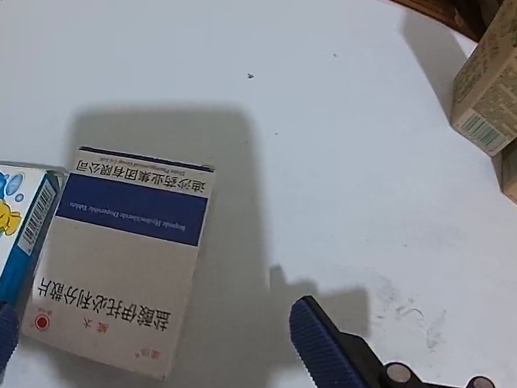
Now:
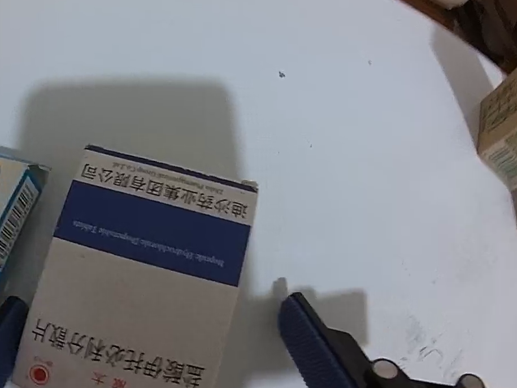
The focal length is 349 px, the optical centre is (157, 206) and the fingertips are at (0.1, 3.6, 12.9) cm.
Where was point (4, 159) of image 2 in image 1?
[27, 168]
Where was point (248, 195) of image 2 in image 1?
[206, 174]
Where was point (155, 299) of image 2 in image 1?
[131, 258]
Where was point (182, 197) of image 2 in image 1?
[152, 179]
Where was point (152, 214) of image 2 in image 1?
[129, 193]
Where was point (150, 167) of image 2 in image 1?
[128, 159]
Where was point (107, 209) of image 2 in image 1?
[95, 192]
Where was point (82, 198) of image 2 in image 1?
[77, 185]
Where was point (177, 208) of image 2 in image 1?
[148, 188]
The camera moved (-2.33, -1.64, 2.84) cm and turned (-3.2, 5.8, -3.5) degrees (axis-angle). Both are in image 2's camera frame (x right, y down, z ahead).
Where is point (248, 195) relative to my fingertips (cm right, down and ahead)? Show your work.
Same point in image 1: (206, 174)
Lens distortion: small
With the camera's turn undone = (206, 174) rotated by (3.2, -5.8, 3.5) degrees = (173, 157)
Parallax in x = 173 − 248 = -75 px
Pixels from centre = 173 − 157 = 16 px
Depth = (focal length × move right − pixels from centre × move ahead) / parallax = (349 × (-2.33) − 16 × 2.84) / (-75) = (-813.17 − 45.44) / (-75) = -858.61 / (-75) = 11.4 cm
Right of the camera = (x − centre x) × depth / focal length = (248 − 157) × 11.4 / 349 = 3.0 cm
Down from the camera = (y − centre y) × depth / focal length = (195 − 206) × 11.4 / 349 = -0.4 cm
From the fingertips = (right, down, depth) − fingertips = (3.0, -0.4, 11.4) − (0.1, 3.6, 12.9) = (2.9, -4.0, -1.5) cm
Between the fingers? no
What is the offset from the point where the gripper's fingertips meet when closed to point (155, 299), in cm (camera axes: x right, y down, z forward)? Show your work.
Same point in image 1: (131, 258)
Lens distortion: small
With the camera's turn undone = (131, 258) rotated by (3.2, -5.8, 3.5) degrees = (93, 236)
Parallax in y = 236 − 299 = -63 px
Pixels from centre = 236 − 206 = 30 px
Depth = (focal length × move down − pixels from centre × move ahead) / parallax = (349 × (-1.64) − 30 × 2.84) / (-63) = (-572.36 − 85.2) / (-63) = -657.56 / (-63) = 10.4 cm
Right of the camera = (x − centre x) × depth / focal length = (155 − 157) × 10.4 / 349 = -0.1 cm
Down from the camera = (y − centre y) × depth / focal length = (299 − 206) × 10.4 / 349 = 2.8 cm
From the fingertips = (right, down, depth) − fingertips = (-0.1, 2.8, 10.4) − (0.1, 3.6, 12.9) = (-0.2, -0.8, -2.5) cm
Between the fingers? maybe
